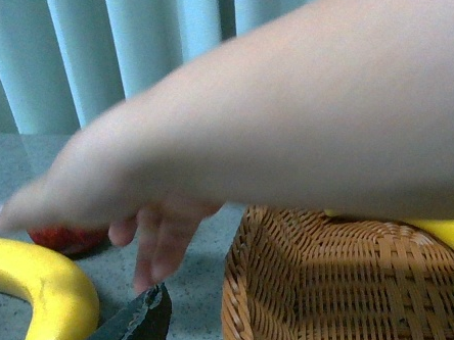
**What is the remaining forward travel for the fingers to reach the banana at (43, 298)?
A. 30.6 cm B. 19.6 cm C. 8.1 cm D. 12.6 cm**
D

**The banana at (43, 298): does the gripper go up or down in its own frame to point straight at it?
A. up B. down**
B

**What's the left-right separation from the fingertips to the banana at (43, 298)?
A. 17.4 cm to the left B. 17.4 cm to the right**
A

